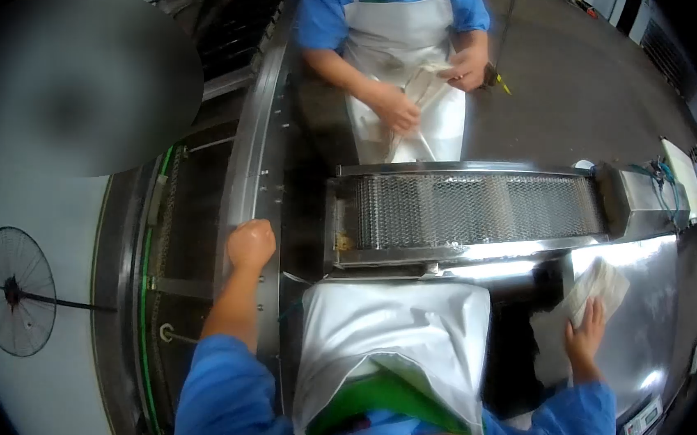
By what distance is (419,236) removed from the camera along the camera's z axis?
18.68 inches

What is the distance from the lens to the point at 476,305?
20.84 inches

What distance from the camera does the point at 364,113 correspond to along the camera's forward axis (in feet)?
2.154

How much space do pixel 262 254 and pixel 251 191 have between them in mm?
154

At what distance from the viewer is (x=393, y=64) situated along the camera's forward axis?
1.862 feet

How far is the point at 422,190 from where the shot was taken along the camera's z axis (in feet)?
1.665

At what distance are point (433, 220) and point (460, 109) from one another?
39.1 centimetres

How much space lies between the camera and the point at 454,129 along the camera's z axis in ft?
2.136

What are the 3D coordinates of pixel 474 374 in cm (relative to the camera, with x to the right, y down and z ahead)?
(26.9, 32.5, 40.2)

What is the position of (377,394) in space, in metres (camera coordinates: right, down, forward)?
(0.041, 0.241, 0.282)

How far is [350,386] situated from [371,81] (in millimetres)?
571

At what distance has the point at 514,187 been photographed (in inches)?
18.45

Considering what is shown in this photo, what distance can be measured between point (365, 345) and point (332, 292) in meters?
0.166

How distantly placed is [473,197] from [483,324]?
30.5 centimetres

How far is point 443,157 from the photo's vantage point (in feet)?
2.163

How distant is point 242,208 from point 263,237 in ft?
0.319

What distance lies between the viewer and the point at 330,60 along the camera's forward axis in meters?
0.527

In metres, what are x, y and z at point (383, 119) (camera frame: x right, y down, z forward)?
(0.081, -0.225, 0.544)
